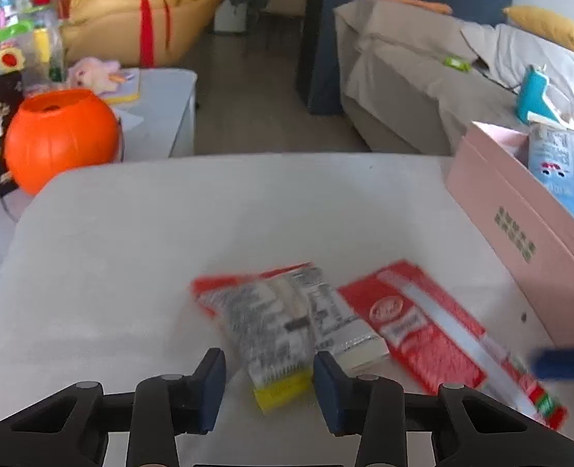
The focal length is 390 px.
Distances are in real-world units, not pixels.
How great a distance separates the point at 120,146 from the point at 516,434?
482 mm

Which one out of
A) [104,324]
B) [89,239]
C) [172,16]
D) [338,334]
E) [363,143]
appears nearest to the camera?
[338,334]

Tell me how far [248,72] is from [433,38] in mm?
1304

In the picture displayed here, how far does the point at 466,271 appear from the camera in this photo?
0.778 ft

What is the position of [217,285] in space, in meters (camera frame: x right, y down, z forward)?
(-0.035, 0.026, 0.195)

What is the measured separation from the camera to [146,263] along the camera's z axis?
20.6 centimetres

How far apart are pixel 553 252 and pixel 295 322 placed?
0.174 m

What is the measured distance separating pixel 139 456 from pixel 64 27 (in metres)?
1.727

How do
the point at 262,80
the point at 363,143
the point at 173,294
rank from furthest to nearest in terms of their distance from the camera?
the point at 262,80, the point at 363,143, the point at 173,294

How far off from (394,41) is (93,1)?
1.213 meters

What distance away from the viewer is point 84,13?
1200 mm

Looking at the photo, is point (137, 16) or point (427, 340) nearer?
point (427, 340)

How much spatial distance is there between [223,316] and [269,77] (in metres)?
2.399

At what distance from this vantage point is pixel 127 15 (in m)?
1.260

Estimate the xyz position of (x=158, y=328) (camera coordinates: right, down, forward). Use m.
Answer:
(-0.061, 0.044, 0.173)

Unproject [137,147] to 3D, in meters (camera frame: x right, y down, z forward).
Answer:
(-0.232, -0.139, 0.568)

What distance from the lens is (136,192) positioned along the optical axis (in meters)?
0.259

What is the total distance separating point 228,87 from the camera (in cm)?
208.7

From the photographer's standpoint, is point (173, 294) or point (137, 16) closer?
point (173, 294)

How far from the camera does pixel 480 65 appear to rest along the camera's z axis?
1.448 m

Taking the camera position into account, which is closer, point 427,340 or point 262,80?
point 427,340

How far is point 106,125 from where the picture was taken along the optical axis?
1.342ft

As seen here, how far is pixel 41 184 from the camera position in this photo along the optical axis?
1.231 ft
